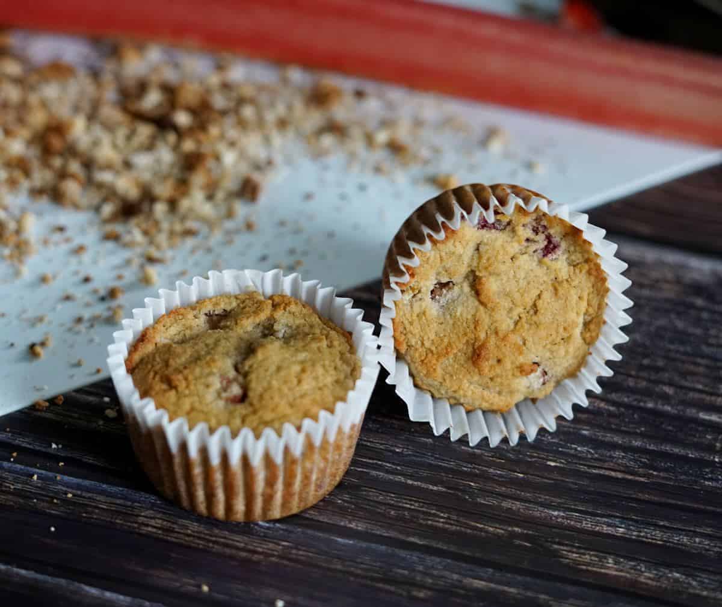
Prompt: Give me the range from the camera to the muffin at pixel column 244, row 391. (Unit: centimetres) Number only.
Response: 34.0

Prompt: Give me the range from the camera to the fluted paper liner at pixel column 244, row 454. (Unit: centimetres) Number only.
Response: 33.0

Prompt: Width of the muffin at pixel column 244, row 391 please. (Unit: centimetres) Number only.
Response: 6.5

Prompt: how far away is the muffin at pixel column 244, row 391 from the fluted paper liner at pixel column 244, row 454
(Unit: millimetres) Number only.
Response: 18

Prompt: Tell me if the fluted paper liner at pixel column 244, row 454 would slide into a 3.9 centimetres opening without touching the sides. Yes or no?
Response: No

